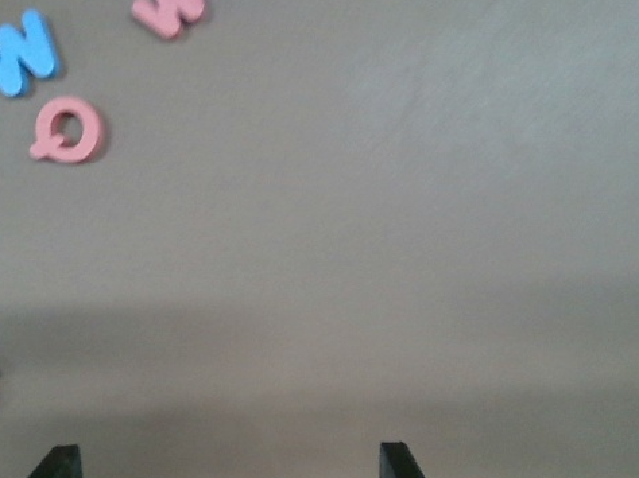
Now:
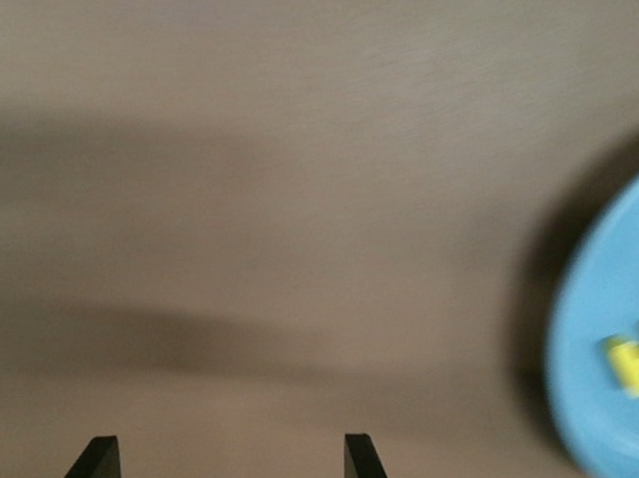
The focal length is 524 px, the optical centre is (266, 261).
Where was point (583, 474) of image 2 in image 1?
out of view
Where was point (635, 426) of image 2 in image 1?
out of view
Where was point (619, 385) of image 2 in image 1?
out of view
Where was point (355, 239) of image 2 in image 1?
out of view
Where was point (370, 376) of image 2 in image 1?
out of view
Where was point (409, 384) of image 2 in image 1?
out of view
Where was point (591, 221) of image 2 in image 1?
out of view
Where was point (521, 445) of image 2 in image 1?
out of view
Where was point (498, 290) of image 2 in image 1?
out of view
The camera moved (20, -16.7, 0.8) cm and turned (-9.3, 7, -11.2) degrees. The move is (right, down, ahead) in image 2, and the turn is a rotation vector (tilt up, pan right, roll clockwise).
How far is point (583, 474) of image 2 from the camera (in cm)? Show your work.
In image 1: out of view, so can't triangulate
Depth ≈ 26.6 cm
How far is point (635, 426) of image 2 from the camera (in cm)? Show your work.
In image 1: out of view, so can't triangulate
Depth ≈ 25.2 cm
